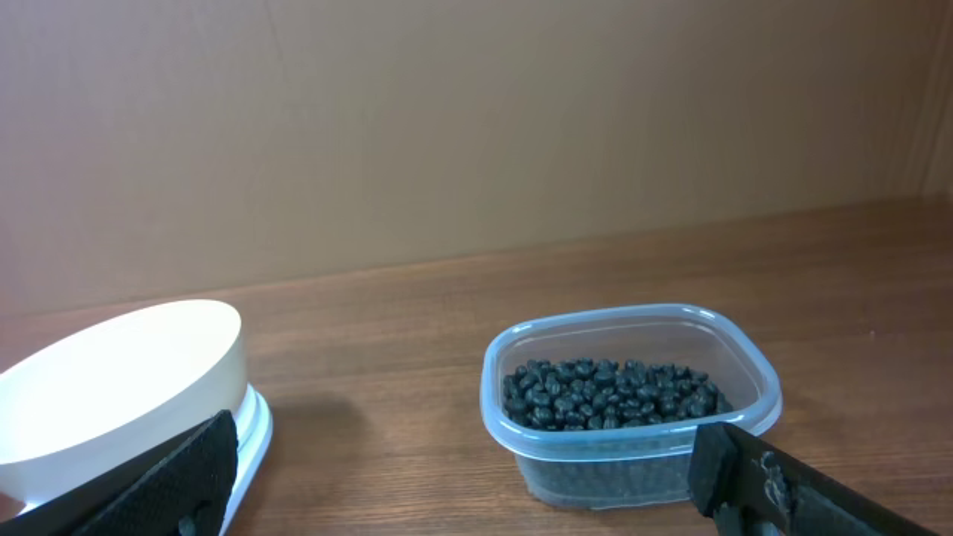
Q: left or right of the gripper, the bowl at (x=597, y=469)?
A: The bowl at (x=597, y=469)? right.
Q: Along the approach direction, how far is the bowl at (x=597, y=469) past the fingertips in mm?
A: Still 116 millimetres.
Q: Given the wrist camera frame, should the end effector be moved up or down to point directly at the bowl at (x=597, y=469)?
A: Down, as the camera sees it.
